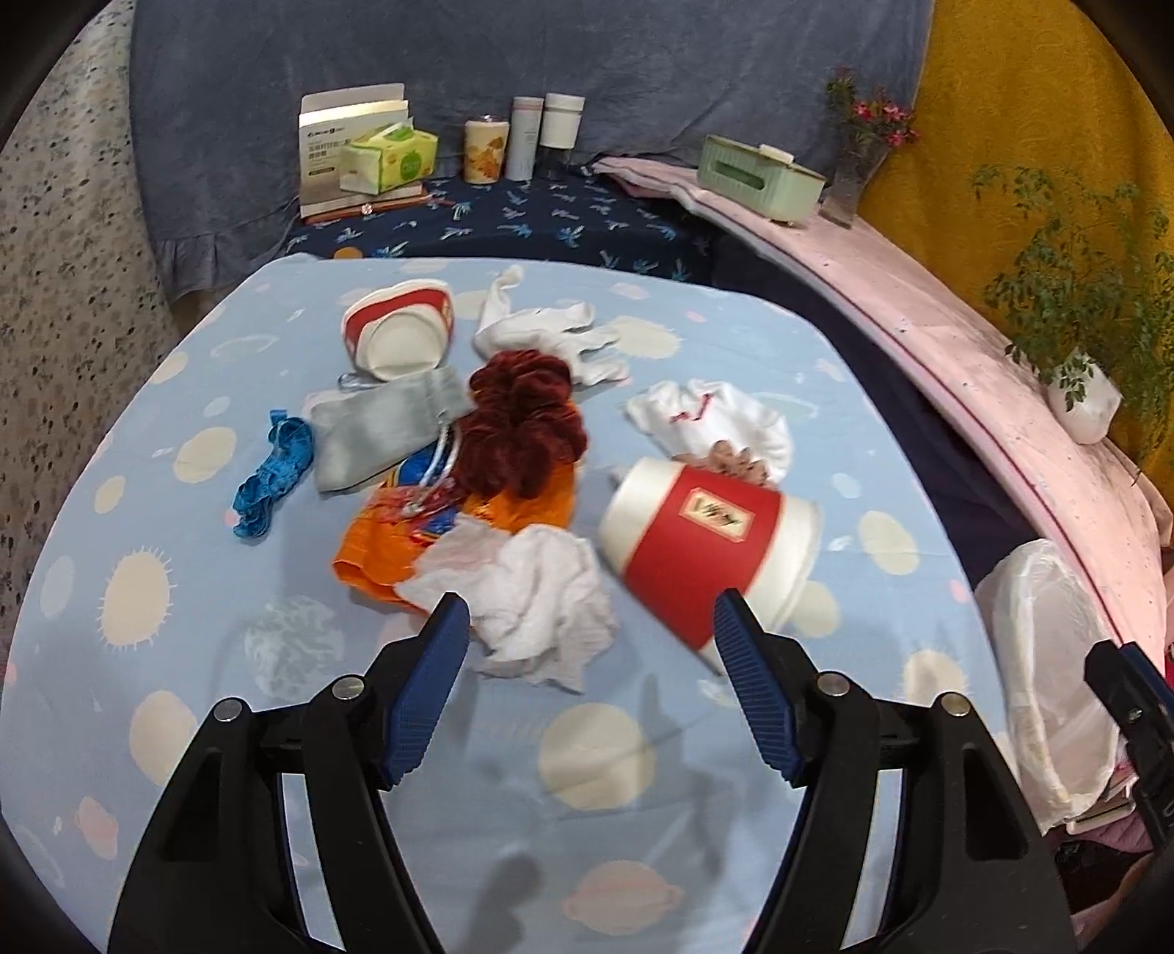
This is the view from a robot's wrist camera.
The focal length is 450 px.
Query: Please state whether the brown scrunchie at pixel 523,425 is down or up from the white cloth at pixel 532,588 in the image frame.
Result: up
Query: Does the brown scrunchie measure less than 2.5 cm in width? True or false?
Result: false
